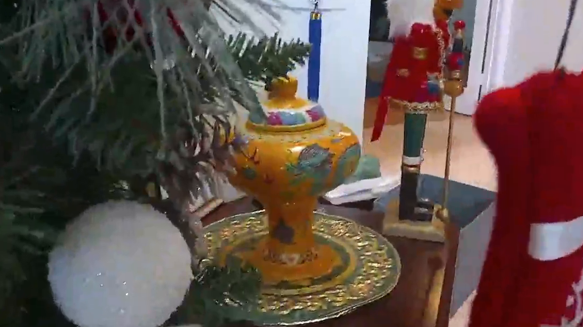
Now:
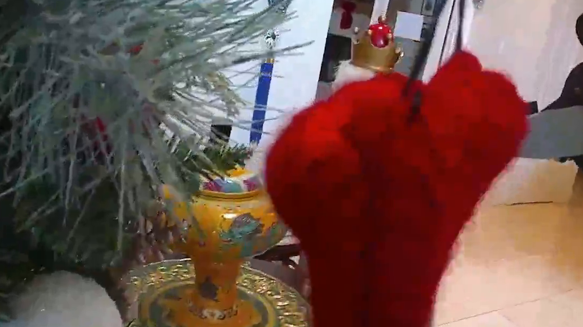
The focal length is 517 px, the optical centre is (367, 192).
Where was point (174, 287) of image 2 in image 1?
[249, 239]
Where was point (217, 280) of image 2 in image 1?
[292, 222]
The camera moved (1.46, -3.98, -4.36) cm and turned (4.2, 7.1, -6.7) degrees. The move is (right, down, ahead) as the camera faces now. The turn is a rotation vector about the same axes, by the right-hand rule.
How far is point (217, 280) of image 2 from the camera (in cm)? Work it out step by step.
In image 1: (292, 222)
Lens distortion: small
With the camera's turn undone = (292, 222) rotated by (-4.2, -7.1, 6.7) degrees = (219, 248)
Parallax in y = 248 - 280 = -32 px
Pixels from centre = 248 - 192 = 56 px
Depth = (focal length · move down - pixels from centre · move ahead) / parallax = (517 · (-3.98) - 56 · (-4.36)) / (-32) = (-2057.66 - (-244.16)) / (-32) = -1813.5 / (-32) = 56.7 cm
